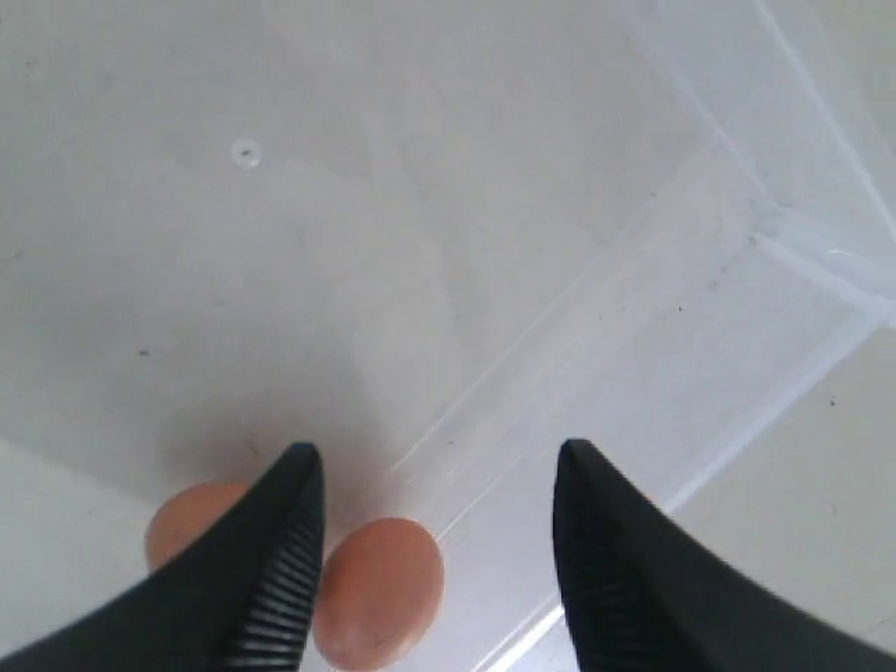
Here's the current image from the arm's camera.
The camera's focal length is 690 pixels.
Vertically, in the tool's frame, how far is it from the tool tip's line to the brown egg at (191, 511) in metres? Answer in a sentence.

Relative to where the jaws point in the wrist view, the brown egg at (191, 511) is 0.052m down.

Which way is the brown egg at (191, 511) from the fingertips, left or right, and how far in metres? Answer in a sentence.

I need to move sideways to line up with the brown egg at (191, 511), and the move is 0.072m to the left.

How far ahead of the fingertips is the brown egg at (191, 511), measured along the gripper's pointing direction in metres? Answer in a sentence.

Depth-wise, along the approach, the brown egg at (191, 511) lies in front of the fingers by 0.065m.

